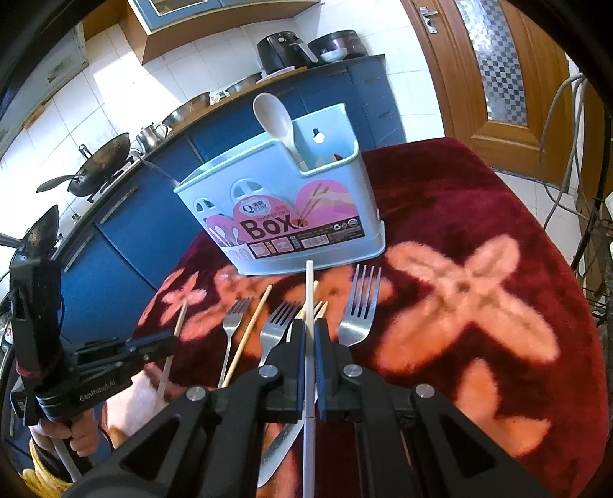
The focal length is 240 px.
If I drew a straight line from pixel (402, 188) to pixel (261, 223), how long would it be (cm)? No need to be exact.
The distance is about 20cm.

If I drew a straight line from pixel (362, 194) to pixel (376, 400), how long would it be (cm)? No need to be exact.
The distance is about 17cm.

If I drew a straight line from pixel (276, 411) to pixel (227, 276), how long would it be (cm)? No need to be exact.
The distance is about 26cm.

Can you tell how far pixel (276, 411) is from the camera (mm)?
Approximately 63mm.

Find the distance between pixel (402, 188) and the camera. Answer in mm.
Somewhere near 292mm.

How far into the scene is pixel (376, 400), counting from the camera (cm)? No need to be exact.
It's roughly 6cm from the lens.

